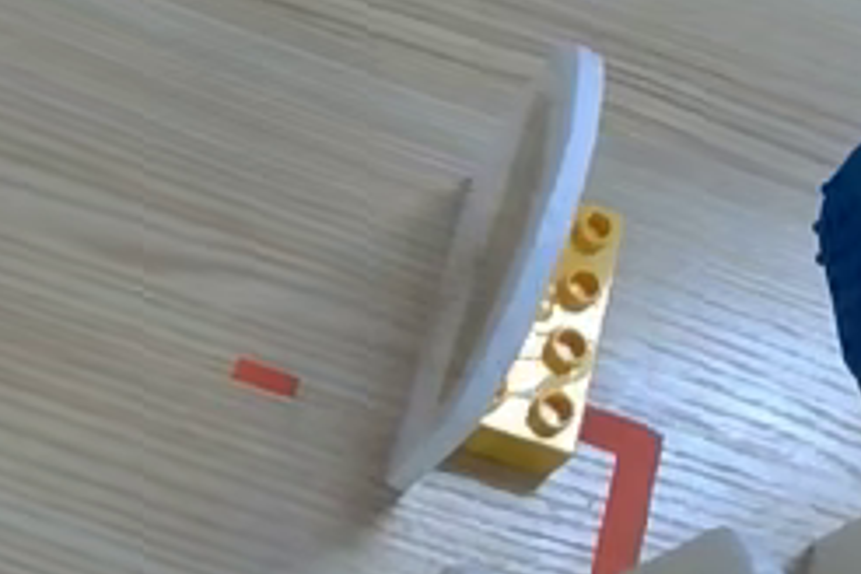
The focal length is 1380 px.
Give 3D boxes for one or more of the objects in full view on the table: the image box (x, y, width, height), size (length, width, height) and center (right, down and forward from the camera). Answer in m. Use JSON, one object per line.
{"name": "white rounded panel", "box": [388, 46, 214, 444], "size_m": [0.077, 0.015, 0.103], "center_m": [0.010, 0.003, 0.299]}

